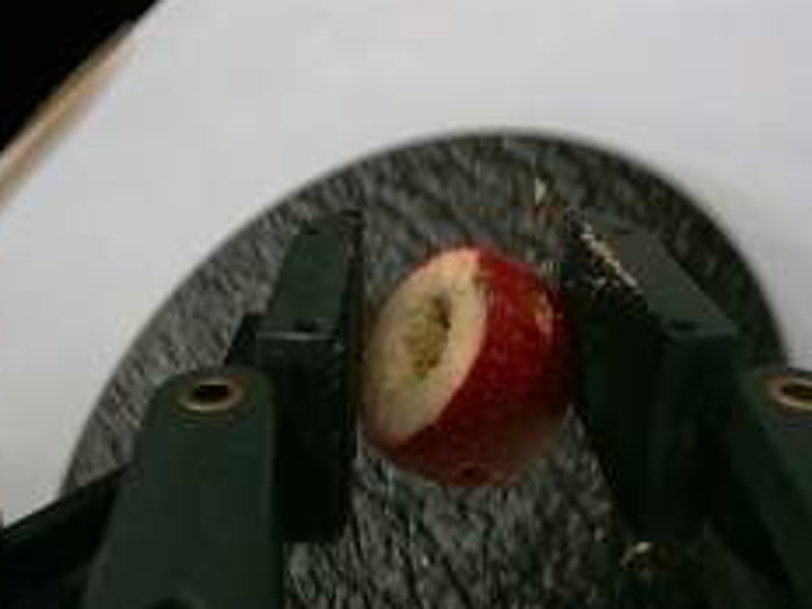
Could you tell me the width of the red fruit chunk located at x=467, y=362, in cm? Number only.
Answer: 2.7
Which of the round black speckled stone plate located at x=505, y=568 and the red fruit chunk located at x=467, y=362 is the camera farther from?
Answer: round black speckled stone plate
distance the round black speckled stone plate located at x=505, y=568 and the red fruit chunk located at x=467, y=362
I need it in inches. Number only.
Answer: 3.9
